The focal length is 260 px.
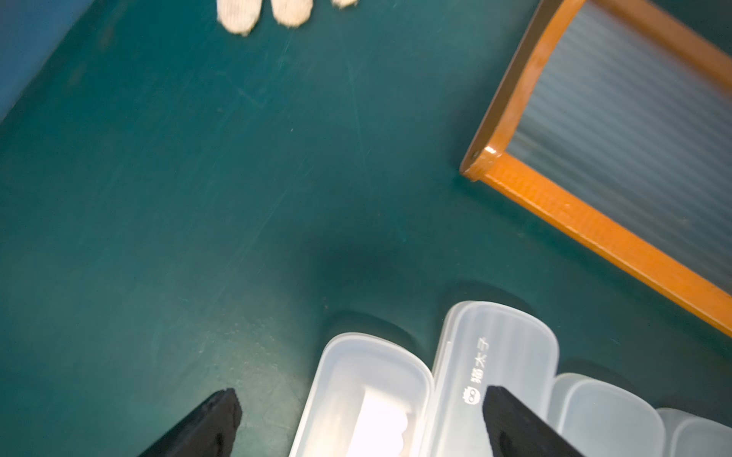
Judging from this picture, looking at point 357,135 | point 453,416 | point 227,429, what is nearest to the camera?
point 227,429

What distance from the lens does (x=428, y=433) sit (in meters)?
0.155

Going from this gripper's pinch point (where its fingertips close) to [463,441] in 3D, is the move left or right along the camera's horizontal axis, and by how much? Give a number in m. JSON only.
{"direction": "right", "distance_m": 0.062}

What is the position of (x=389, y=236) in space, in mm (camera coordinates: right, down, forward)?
(19, -6, 179)

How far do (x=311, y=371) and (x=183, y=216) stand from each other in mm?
126

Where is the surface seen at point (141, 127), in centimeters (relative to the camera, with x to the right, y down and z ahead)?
(-14.6, -7.5, 17.1)

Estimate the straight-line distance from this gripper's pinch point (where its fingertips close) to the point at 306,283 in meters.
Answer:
0.088

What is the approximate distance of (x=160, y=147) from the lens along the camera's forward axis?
0.170 meters

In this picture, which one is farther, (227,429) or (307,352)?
(307,352)

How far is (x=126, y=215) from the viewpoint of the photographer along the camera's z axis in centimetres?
16.4

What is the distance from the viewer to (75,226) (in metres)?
0.160

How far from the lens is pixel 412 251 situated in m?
0.180

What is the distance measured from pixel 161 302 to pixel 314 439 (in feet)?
0.402

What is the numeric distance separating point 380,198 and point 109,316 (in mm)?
184

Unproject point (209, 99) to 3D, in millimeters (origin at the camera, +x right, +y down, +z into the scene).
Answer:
(-105, -96, 177)

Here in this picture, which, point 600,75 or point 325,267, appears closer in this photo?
point 325,267

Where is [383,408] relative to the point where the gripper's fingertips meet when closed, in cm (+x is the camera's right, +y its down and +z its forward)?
(1.3, 4.1, 6.0)

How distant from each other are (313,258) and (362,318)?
0.050 m

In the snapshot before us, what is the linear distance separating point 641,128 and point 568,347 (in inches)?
6.58

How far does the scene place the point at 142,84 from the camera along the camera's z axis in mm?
174

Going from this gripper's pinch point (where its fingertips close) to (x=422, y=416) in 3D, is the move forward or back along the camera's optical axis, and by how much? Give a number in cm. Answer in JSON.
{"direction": "forward", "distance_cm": 6.1}

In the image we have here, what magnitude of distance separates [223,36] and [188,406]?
9.17 inches

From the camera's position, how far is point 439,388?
159 millimetres

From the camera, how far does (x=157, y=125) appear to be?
0.172 meters

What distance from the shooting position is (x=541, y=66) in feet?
0.507

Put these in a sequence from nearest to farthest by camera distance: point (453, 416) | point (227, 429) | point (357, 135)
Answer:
point (227, 429) → point (453, 416) → point (357, 135)
